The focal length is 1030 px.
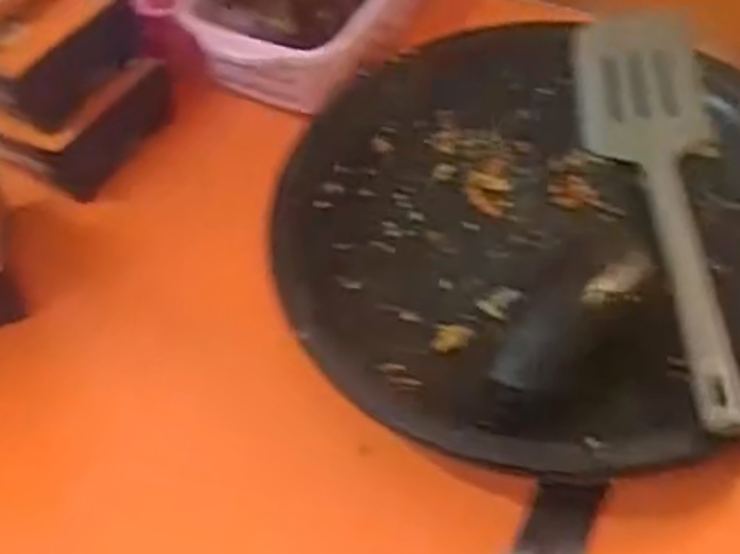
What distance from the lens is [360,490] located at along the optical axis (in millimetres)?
691

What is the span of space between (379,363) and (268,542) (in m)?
0.167

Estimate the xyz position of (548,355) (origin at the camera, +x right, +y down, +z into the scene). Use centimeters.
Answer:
(9.5, 4.2, 55.5)

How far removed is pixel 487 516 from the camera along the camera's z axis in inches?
26.01

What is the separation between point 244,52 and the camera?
28.78 inches

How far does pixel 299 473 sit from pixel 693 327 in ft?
0.920

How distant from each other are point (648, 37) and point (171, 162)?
348 mm

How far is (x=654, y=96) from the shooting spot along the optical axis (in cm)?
70.4

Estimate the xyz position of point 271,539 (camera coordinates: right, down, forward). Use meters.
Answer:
(-0.066, 0.175, 0.691)

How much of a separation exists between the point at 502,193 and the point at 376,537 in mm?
242

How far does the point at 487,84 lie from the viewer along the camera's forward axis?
2.415ft

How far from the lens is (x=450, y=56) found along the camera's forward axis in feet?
2.410

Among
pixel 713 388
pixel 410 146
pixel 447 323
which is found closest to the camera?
pixel 713 388

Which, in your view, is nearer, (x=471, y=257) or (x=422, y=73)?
(x=471, y=257)

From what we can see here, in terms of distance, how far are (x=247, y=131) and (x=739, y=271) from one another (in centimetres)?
34.7

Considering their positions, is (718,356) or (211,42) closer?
(718,356)

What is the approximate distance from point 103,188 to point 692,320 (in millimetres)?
419

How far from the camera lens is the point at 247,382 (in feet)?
2.363

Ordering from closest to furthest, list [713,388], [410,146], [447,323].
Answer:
1. [713,388]
2. [447,323]
3. [410,146]

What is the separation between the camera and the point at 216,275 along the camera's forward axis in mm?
738

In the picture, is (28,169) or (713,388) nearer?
(713,388)

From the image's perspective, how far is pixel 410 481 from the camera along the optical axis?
0.684 m

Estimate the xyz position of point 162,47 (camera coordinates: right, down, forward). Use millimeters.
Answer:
(-152, -168, 740)
